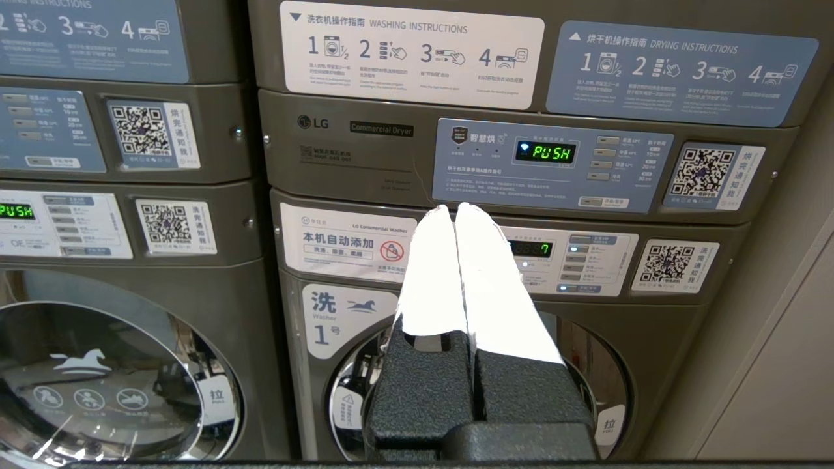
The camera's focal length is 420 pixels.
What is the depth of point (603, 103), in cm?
47.1
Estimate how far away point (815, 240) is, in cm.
56.7
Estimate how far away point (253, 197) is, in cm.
60.9
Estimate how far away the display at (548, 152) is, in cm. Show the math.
Physical size ≈ 7.0 cm
Opposite edges: (516, 150), (575, 154)
Size in pixels = √((575 − 516)² + (154 − 150)²) = 59 px
Distance from the camera = focal length × physical size ÷ size in pixels = 420 × 7.0 ÷ 59 = 49.8 cm
